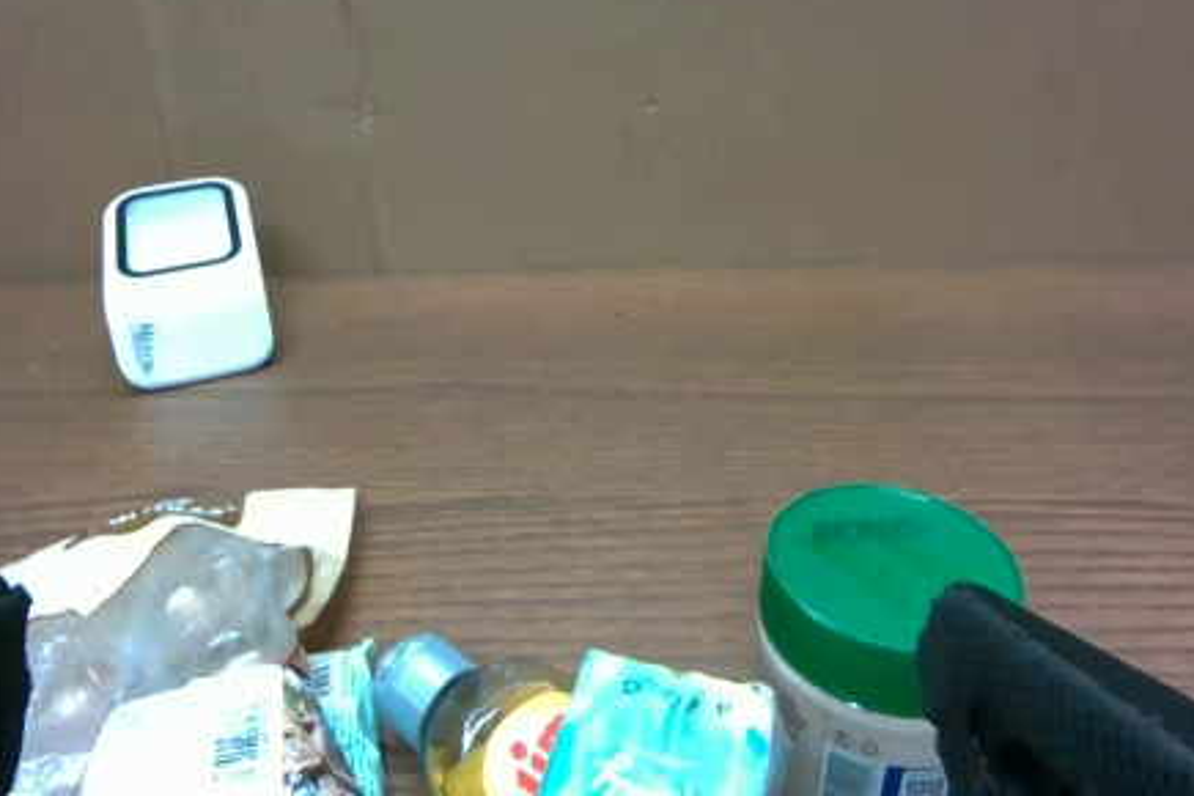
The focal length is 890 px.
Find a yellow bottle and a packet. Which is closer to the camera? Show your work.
Yellow bottle: pixel (478, 715), depth ~ 25.8 cm
Packet: pixel (673, 731), depth ~ 21.0 cm
Depths: 21.0 < 25.8
Answer: packet
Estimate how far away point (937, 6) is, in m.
0.535
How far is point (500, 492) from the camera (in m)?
0.414
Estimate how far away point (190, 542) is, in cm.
31.9
